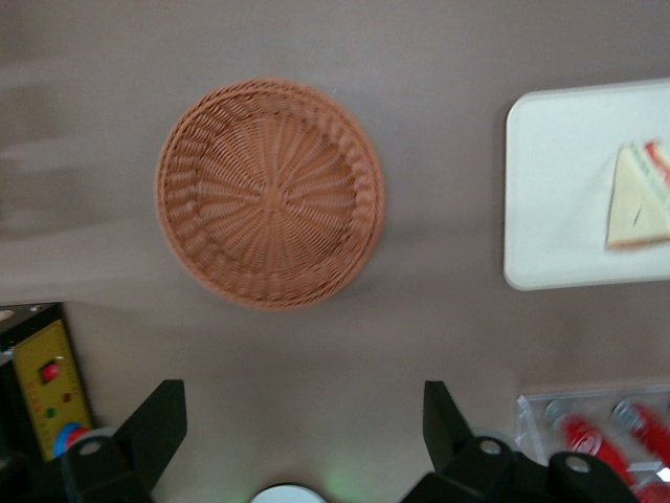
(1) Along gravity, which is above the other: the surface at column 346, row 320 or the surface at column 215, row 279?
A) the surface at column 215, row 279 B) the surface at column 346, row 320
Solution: A) the surface at column 215, row 279
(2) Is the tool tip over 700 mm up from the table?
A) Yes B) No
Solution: B) No
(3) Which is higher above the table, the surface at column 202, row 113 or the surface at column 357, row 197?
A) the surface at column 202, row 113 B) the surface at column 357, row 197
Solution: A) the surface at column 202, row 113
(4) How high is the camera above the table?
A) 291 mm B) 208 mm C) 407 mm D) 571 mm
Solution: D) 571 mm
